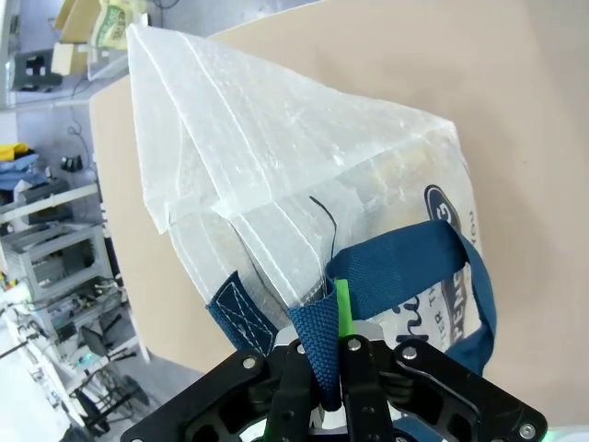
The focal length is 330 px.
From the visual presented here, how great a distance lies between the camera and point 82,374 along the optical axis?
1.59 m

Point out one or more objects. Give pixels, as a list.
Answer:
- round navy logo (442, 204)

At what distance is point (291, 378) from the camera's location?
9.3 cm

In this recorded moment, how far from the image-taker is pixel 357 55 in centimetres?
34.4

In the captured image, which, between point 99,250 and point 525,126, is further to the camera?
point 99,250

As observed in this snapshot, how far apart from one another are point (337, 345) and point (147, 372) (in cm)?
222.7

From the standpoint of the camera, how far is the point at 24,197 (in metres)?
1.67

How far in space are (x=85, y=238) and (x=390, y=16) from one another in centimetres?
196.6

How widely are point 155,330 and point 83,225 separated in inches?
62.53

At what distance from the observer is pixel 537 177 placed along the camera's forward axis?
29.1cm

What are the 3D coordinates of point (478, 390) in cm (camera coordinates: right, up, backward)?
(5.0, -4.6, -7.7)

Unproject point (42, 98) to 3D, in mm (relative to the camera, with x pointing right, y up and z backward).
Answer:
(-2027, 1014, -1941)

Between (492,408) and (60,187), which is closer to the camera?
(492,408)

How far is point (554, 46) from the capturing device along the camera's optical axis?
24.2 cm

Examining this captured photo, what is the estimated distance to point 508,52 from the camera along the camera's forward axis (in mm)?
269

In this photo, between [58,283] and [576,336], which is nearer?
[576,336]

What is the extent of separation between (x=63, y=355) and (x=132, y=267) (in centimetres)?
165.0

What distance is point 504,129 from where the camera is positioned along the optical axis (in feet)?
0.97
